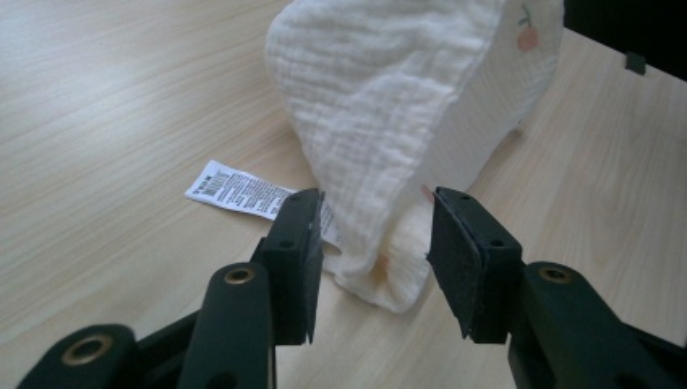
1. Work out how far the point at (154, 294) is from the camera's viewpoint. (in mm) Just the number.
154
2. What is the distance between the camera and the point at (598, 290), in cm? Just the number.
19.6
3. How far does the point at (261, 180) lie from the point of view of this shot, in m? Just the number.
0.203
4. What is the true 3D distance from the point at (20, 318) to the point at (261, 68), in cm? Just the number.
20.5
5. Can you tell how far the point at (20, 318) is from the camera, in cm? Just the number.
13.9
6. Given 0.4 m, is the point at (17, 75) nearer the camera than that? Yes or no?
Yes.
